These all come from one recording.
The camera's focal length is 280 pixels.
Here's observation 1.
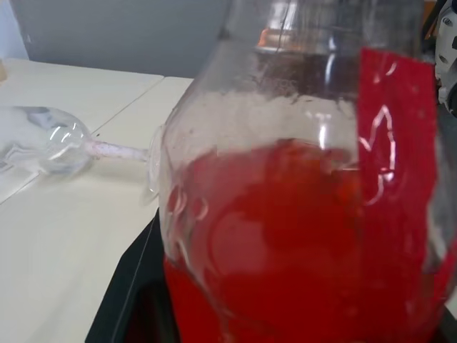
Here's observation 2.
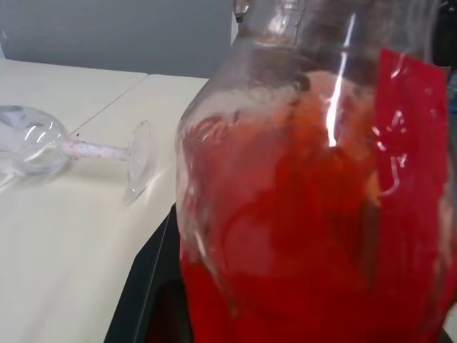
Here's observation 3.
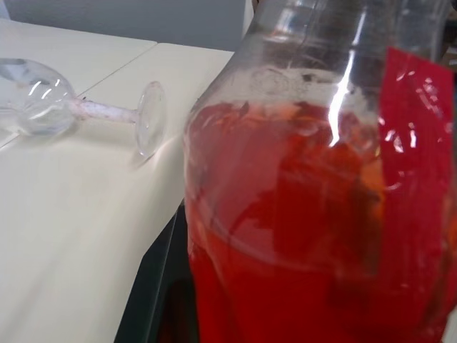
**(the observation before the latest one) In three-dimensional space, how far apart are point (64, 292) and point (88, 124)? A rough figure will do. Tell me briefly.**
I'd say 10 inches.

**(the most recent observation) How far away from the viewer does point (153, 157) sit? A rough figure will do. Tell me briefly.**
Point (153, 157) sits about 11 inches away.

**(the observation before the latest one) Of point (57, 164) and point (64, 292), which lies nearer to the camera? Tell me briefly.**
Point (64, 292), by the look of it.

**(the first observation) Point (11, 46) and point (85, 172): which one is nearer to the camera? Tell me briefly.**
Closer: point (85, 172)

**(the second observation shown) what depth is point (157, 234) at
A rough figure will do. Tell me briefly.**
I'd say 3 inches.

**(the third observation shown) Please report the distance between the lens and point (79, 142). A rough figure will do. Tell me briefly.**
Point (79, 142) sits about 11 inches away.

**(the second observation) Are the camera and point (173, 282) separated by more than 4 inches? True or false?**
False.

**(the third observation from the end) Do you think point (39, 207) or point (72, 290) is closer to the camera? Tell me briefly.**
Point (72, 290) is the nearer one.

